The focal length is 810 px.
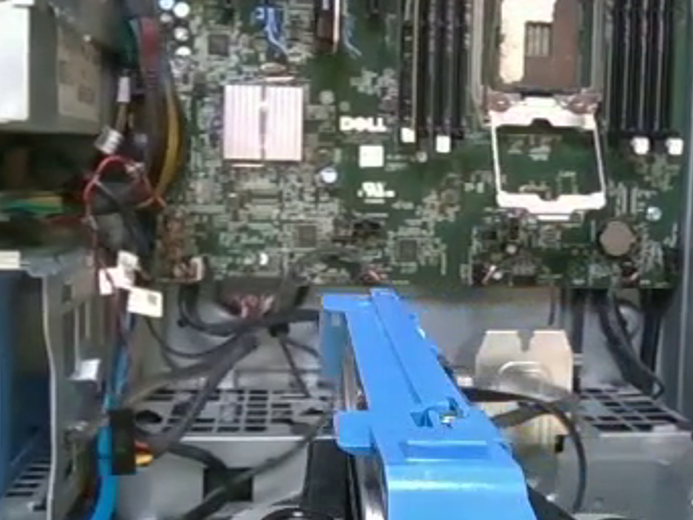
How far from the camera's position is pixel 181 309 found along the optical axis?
468mm

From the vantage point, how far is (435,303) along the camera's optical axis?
493 mm

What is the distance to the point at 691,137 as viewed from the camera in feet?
1.563

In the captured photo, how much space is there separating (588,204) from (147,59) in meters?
0.249

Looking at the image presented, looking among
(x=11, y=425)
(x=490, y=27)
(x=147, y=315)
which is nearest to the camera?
(x=11, y=425)

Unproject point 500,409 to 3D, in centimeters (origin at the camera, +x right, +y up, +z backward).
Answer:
(7.4, -7.1, -38.9)

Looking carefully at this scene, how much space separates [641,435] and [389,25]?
26.1 centimetres

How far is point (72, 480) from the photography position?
1.152 feet

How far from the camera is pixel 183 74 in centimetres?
45.3

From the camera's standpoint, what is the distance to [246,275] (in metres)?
0.469

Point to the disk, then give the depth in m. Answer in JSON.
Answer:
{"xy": [429, 510], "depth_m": 0.106}

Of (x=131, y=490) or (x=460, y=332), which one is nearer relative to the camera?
(x=131, y=490)

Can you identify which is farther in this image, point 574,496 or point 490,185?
point 490,185

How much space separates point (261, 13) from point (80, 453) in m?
0.247

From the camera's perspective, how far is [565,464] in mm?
406

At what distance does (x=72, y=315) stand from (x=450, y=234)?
222mm

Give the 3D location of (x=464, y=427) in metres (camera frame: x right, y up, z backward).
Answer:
(0.018, -0.026, -0.126)

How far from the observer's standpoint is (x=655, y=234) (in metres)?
0.490
